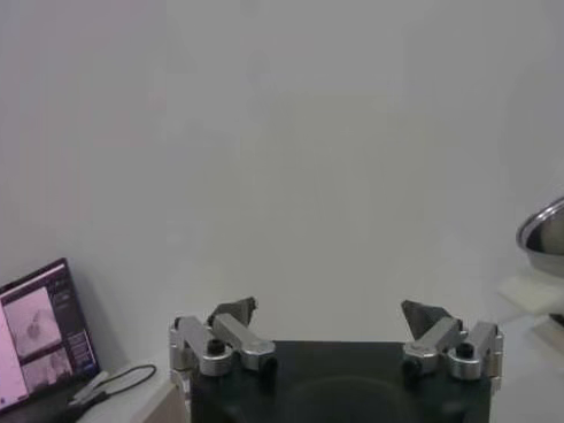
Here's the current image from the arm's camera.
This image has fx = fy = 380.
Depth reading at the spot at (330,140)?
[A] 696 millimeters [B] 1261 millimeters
[A] 696 millimeters
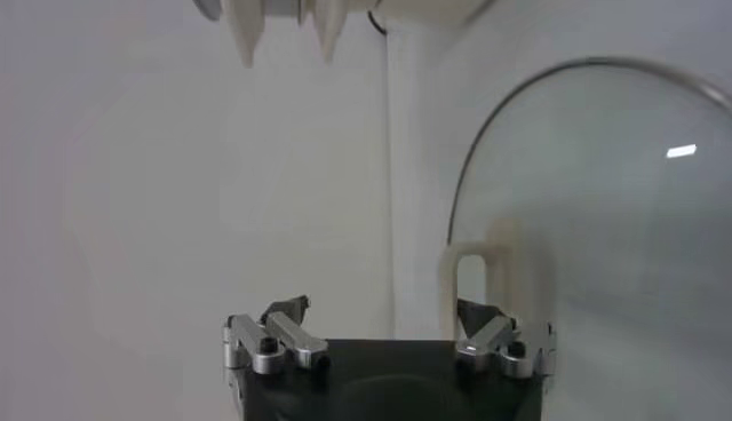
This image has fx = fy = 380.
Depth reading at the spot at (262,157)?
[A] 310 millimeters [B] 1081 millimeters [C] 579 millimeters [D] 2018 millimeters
[C] 579 millimeters
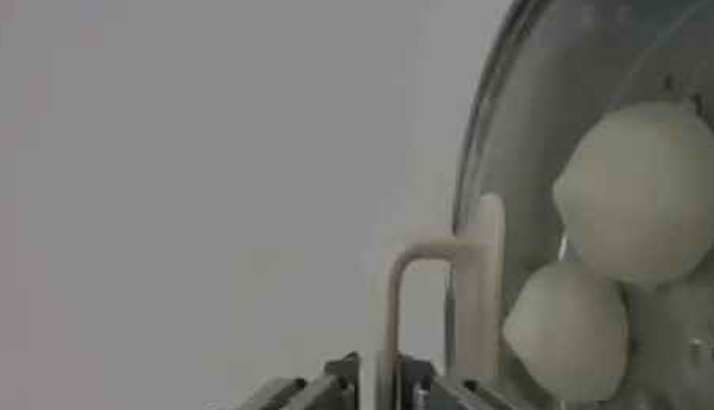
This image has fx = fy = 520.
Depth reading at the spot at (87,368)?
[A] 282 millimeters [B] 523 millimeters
[B] 523 millimeters
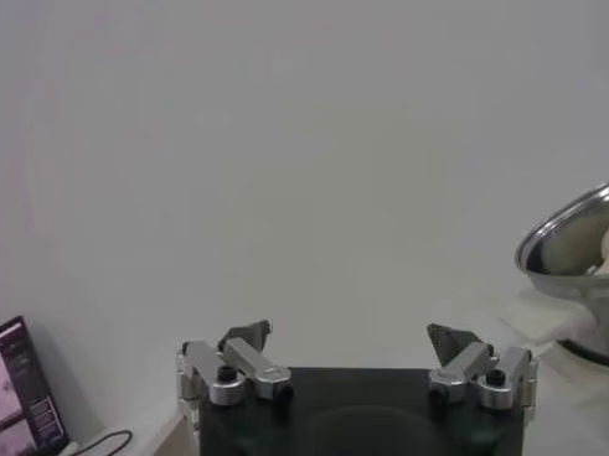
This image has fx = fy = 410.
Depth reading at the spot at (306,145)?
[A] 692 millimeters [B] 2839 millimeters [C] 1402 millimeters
[A] 692 millimeters
